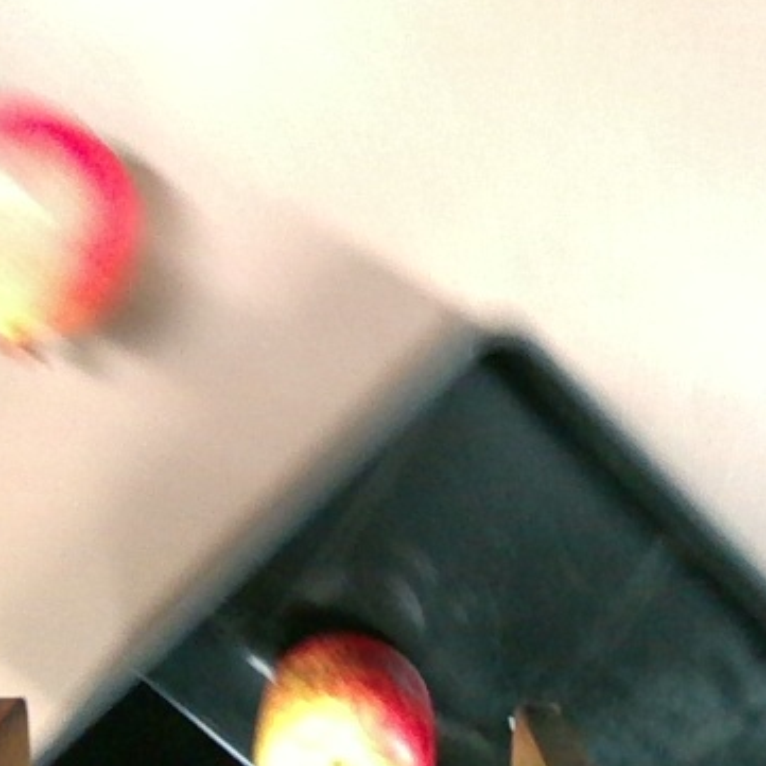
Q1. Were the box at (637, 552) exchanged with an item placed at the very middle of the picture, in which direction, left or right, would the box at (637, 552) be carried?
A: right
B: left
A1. B

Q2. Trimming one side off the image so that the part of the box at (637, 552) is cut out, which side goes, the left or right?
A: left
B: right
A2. B

